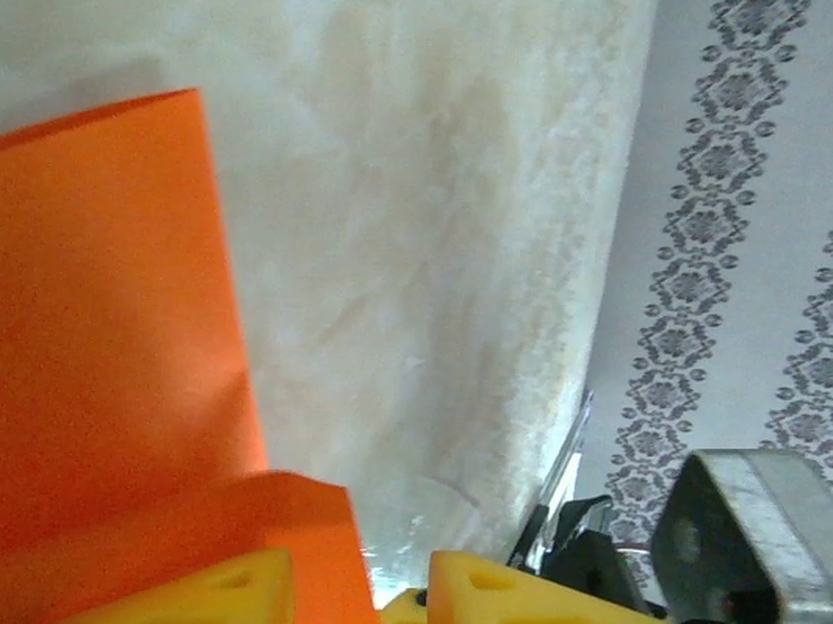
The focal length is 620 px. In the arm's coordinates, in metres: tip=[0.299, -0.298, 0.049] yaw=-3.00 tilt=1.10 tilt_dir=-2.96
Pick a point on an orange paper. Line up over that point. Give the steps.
Orange paper: at (61, 421)
Spot straight below the gripper: (312, 561)
Error right in the image ≈ -0.018 m
Error up in the image ≈ 0.028 m
Image right, in the arm's axes = (cos(yaw), sin(yaw)) = (cos(-3.00), sin(-3.00)) = (-0.990, -0.141)
Image up, in the arm's axes = (-sin(yaw), cos(yaw)) = (0.141, -0.990)
Move = error right × image right + error up × image up = -0.018 × (-0.990, -0.141) + 0.028 × (0.141, -0.990) = (0.022, -0.025) m
Target = tip + move = (0.299, -0.298) + (0.022, -0.025) = (0.321, -0.323) m
Distance to move = √(0.022² + (-0.025)²) = 0.033 m
Already lined up (within 0.02 m)? 0.033 ≥ 0.02, so no
